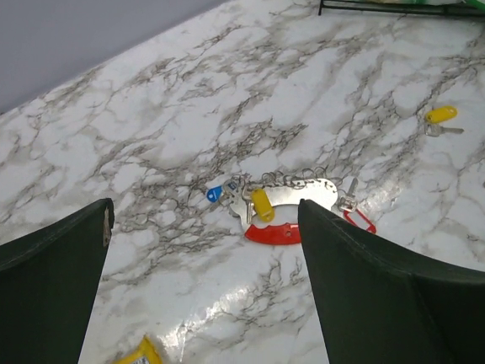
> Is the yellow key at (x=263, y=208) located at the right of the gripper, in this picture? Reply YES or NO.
YES.
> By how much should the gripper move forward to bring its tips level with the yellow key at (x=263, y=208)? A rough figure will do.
0.17 m.
